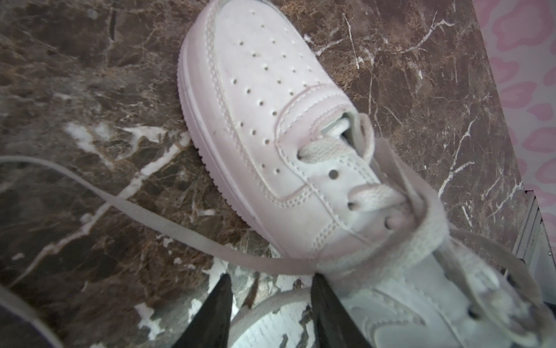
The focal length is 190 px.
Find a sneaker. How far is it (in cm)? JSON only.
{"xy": [317, 184], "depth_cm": 7.8}
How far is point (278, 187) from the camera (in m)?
0.08
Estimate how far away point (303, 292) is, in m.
0.15
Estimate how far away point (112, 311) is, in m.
0.10
